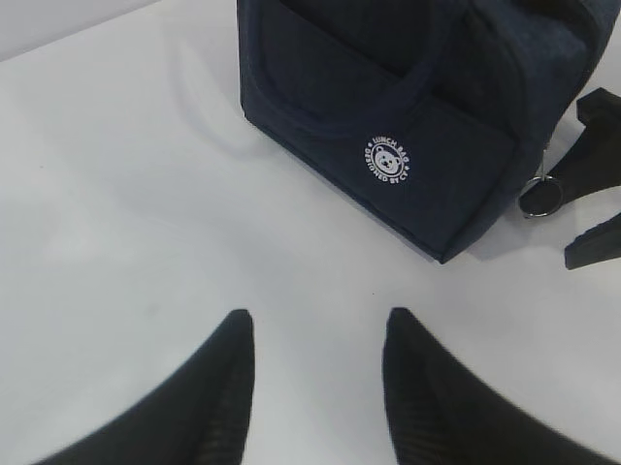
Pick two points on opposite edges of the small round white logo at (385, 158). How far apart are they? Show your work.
True size ≈ 3.0 cm
Opposite edges: (369, 142), (406, 178)
Size in pixels = sqrt((406 - 369)^2 + (178 - 142)^2) = 52 px
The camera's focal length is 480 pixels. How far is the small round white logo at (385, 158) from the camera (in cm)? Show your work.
Depth = focal length * true size / size in pixels = 480 * 3.0 / 52 = 27.7 cm
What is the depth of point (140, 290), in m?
0.341
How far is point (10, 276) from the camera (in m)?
0.349
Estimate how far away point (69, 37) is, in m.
0.468
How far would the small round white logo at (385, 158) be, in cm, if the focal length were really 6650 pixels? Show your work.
Depth = focal length * true size / size in pixels = 6650 * 3.0 / 52 = 383.7 cm
